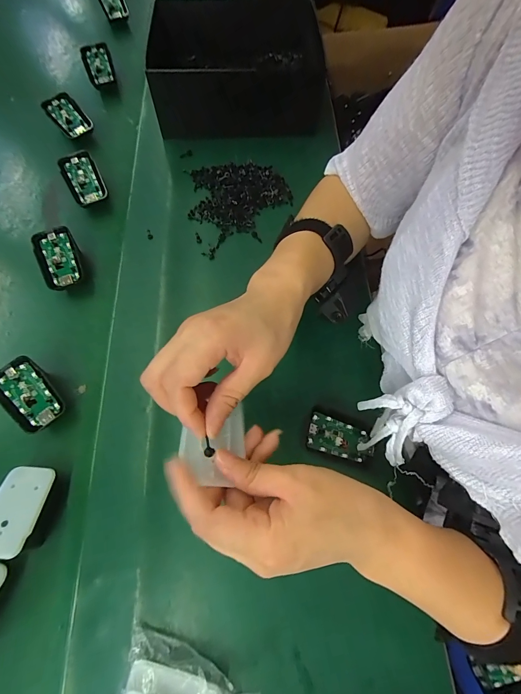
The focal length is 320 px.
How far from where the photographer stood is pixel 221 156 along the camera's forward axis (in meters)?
0.481

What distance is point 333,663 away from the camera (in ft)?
0.843

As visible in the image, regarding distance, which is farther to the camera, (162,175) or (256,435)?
(162,175)

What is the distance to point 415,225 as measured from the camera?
8.50 inches

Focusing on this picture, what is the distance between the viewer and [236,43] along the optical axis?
57.1cm

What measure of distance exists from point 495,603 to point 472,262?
0.201 meters

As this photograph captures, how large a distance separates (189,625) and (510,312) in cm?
32.3

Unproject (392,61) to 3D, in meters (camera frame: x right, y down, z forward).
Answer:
(0.310, -0.674, 0.765)

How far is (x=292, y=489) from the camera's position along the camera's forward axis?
0.636 ft

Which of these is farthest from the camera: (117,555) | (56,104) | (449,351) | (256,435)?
(56,104)

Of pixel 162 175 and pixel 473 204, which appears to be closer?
pixel 473 204

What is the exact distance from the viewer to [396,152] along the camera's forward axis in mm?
254

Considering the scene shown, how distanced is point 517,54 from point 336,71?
77.0 centimetres

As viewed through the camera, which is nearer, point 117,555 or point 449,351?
point 449,351

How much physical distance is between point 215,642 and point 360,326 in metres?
0.316

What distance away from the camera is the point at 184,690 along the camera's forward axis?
231 millimetres

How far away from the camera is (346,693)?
24.3 cm

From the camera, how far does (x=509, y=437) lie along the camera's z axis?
0.169 metres

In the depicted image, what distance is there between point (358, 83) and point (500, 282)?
2.811 ft

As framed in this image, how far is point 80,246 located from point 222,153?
24.7 cm

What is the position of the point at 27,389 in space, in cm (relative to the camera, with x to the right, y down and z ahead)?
(-22.4, 4.1, 31.2)

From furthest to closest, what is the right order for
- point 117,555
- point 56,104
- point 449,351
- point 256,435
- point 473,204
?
point 56,104
point 117,555
point 256,435
point 449,351
point 473,204

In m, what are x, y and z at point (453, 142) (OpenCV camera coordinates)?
(0.122, -0.129, 0.204)
